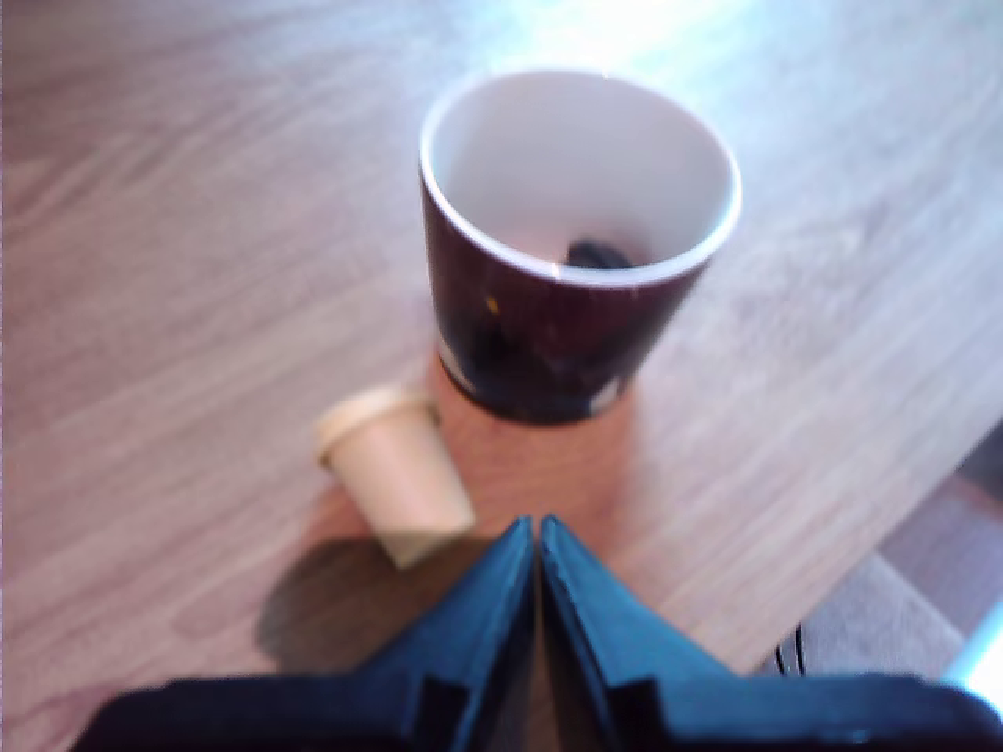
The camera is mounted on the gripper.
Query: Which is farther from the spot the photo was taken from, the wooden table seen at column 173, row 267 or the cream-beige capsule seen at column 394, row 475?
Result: The wooden table sits farther back.
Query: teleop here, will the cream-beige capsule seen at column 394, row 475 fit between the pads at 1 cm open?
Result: Nope.
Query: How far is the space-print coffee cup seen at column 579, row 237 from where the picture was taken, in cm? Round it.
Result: 23 cm, roughly.
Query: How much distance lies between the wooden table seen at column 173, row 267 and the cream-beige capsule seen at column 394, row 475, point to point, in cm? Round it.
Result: ~12 cm
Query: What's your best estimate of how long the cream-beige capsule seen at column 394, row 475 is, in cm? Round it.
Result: 4 cm.
